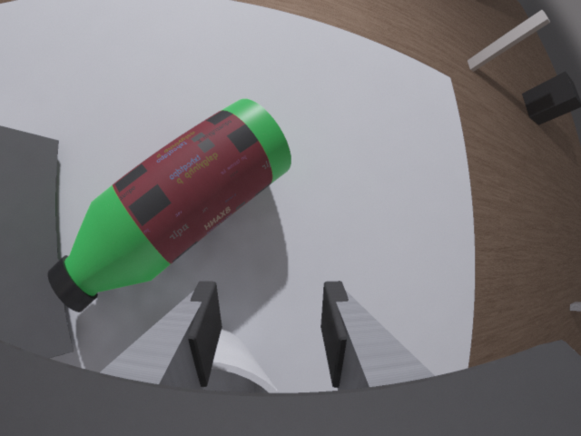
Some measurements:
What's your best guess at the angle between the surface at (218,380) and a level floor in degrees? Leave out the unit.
0
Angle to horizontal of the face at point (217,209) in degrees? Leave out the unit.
53
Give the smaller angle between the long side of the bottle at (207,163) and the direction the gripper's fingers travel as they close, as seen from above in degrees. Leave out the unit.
40
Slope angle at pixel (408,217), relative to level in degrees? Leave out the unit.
0
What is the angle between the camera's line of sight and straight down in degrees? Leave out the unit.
21
